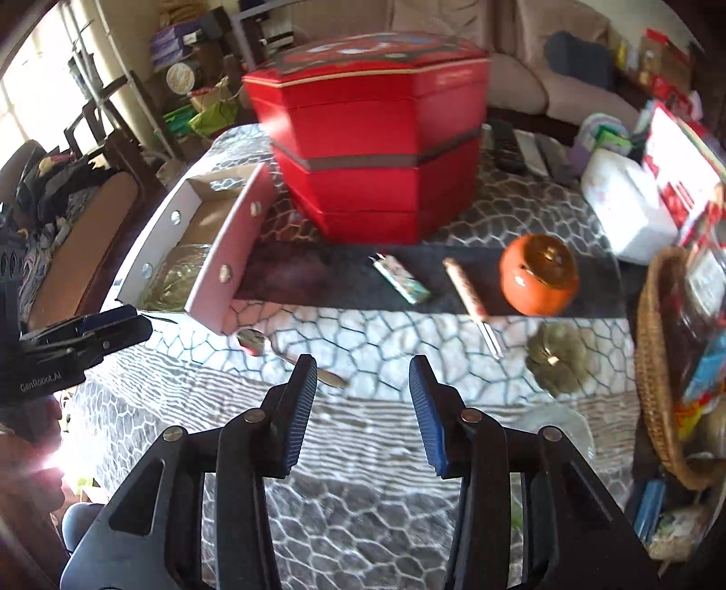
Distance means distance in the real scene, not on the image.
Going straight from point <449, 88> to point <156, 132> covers 145.0 centimetres.
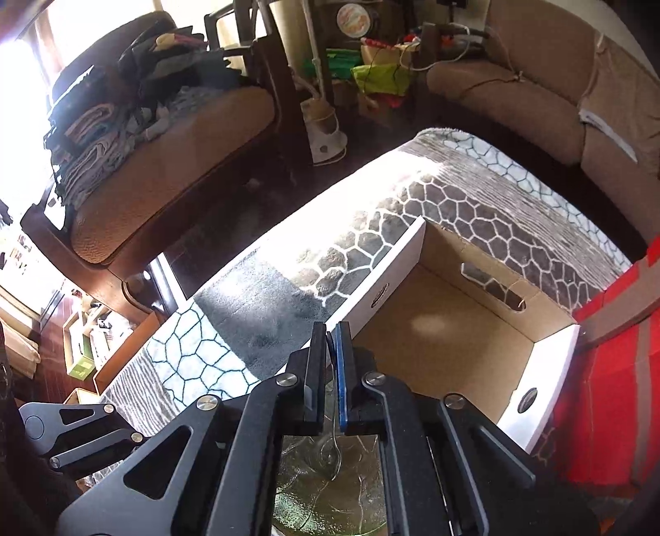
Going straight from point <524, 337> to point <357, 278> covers 18.9 centimetres.
